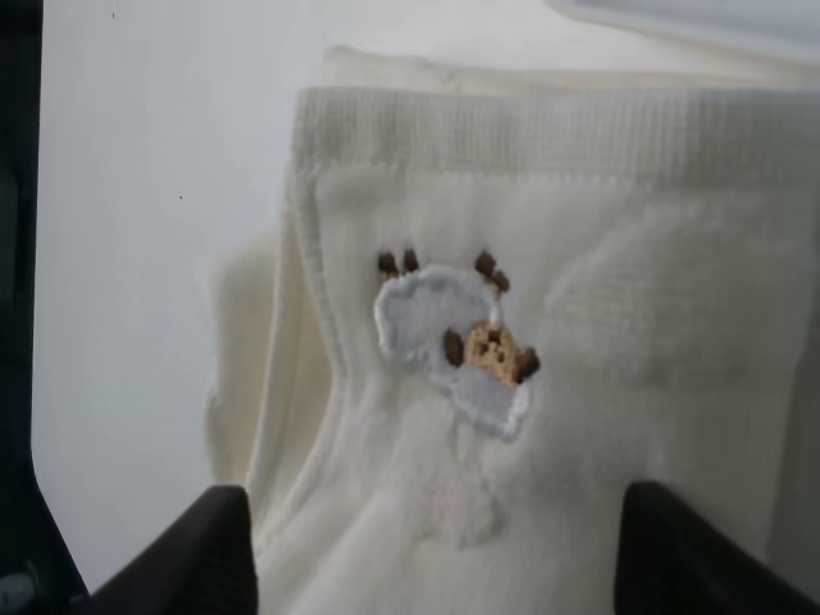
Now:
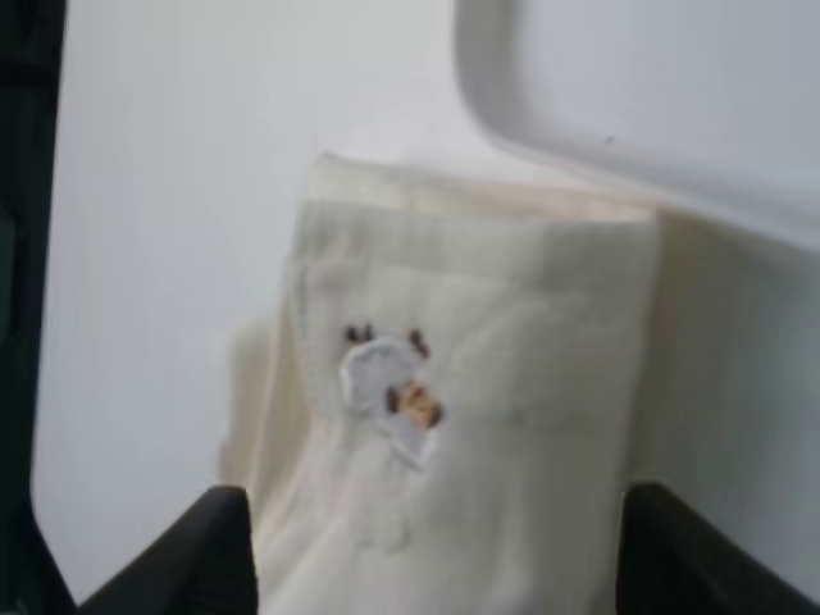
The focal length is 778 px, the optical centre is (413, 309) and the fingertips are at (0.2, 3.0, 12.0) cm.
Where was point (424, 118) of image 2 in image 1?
out of view
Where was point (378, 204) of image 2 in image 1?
[413, 90]
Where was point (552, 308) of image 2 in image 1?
[708, 216]
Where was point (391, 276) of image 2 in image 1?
[440, 183]
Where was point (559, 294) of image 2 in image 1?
[717, 196]
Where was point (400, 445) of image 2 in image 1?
[469, 405]
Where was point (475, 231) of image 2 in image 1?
[573, 111]
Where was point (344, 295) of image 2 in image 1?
[371, 212]
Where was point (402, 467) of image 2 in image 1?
[476, 433]
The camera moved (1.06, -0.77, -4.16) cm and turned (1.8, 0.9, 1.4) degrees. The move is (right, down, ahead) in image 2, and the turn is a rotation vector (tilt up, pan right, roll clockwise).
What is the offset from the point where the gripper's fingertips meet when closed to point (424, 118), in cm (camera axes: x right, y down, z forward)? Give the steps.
Match in image 1: out of view, so can't triangulate
Depth by eye ≈ 21.8 cm
Right of the camera = (x - centre x) × depth / focal length = (424 - 413) × 21.8 / 778 = 0.3 cm
Down from the camera = (y - centre y) × depth / focal length = (118 - 309) × 21.8 / 778 = -5.4 cm
Offset = (right, down, depth) - fingertips = (0.3, -5.4, 21.8) - (0.2, 3.0, 12.0) = (0.1, -8.4, 9.8) cm
Between the fingers? no
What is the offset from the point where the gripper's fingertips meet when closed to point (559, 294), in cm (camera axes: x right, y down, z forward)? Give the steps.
Match in image 1: (717, 196)
Lens distortion: small
Without the rotation = (717, 196) rotated by (-1.8, -0.9, -1.4) degrees = (699, 214)
Disparity in x = 699 - 559 = 140 px
Pixels from centre = 699 - 413 = 286 px
Depth = (focal length × move right - pixels from centre × move ahead) / disparity = (778 × 1.06 - 286 × (-4.16)) / 140 = (824.68 - (-1189.76)) / 140 = 2014.44 / 140 = 14.4 cm
Right of the camera = (x - centre x) × depth / focal length = (559 - 413) × 14.4 / 778 = 2.7 cm
Down from the camera = (y - centre y) × depth / focal length = (294 - 309) × 14.4 / 778 = -0.3 cm
Offset = (right, down, depth) - fingertips = (2.7, -0.3, 14.4) - (0.2, 3.0, 12.0) = (2.5, -3.3, 2.4) cm
Between the fingers? no
